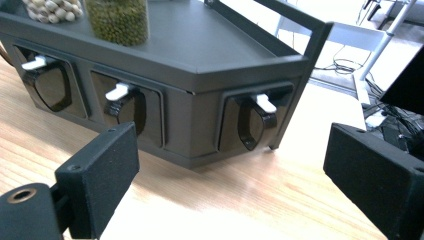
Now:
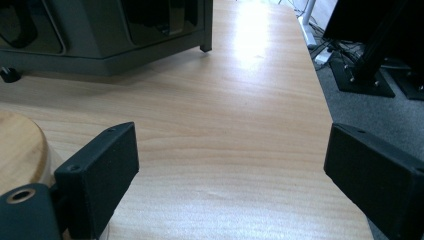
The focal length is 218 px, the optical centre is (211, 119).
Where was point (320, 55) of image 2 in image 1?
[373, 117]
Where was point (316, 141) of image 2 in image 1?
out of view
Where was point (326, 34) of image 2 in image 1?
[384, 99]
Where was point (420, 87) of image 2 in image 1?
out of view
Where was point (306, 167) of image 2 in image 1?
out of view
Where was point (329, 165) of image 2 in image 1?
on the gripper
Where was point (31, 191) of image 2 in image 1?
on the gripper
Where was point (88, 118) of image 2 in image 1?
[166, 205]
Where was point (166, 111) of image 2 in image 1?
[232, 214]
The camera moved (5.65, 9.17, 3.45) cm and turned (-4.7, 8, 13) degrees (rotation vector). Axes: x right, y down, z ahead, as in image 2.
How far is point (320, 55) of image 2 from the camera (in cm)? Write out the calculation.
Match in image 1: (373, 117)
Lens distortion: small
With the camera's turn undone = (373, 117) rotated by (4.7, -8, -13) degrees = (325, 70)
Disparity in y = 70 - 55 = 15 px
Pixels from centre = 70 - 119 = -49 px
Depth = (focal length * move down - pixels from centre * move ahead) / disparity = (218 * 9.17 - (-49) * 3.45) / 15 = (1999.06 - (-169.05)) / 15 = 2168.11 / 15 = 144.5 cm
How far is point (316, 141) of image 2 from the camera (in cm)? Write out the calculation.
Match in image 1: out of view, so can't triangulate
Depth ~ 20.5 cm
